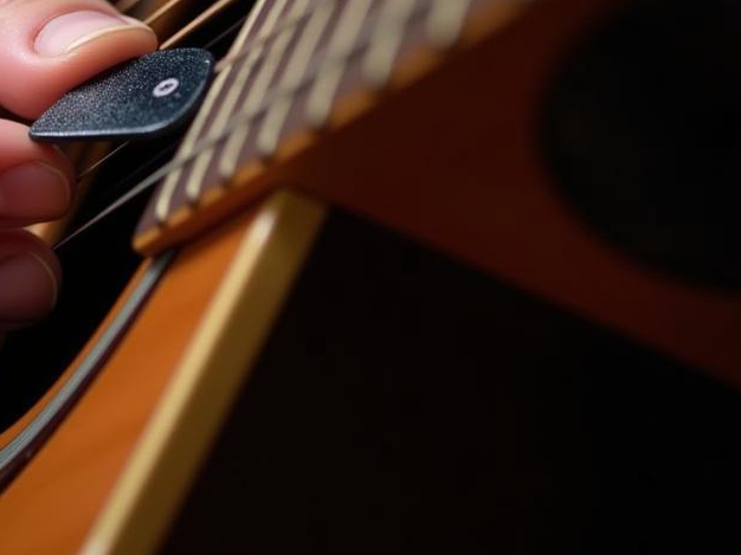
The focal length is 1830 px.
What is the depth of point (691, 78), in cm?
19.2
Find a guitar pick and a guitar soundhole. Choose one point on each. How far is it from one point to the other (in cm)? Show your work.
Guitar pick: at (131, 98), depth ≈ 24.3 cm
Guitar soundhole: at (123, 173), depth ≈ 27.2 cm
Difference across the image ≈ 1.1 cm
Depth difference = 27.2 - 24.3 = 2.9 cm
Straight-line distance = √(difference across the image² + depth difference²) = √(1.1² + 2.9²) = 3.1 cm
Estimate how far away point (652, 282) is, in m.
0.208
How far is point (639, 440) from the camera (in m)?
0.222
